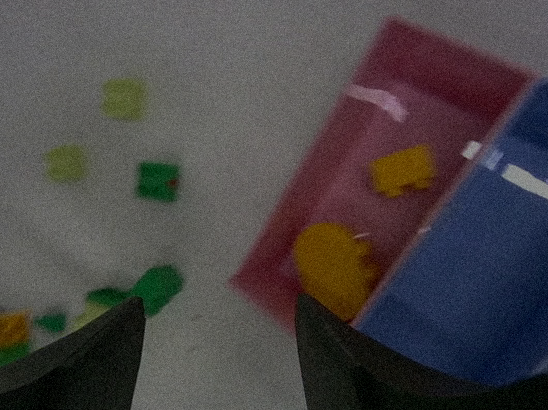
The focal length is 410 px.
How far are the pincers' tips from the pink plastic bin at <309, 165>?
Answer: That's about 11.6 centimeters.
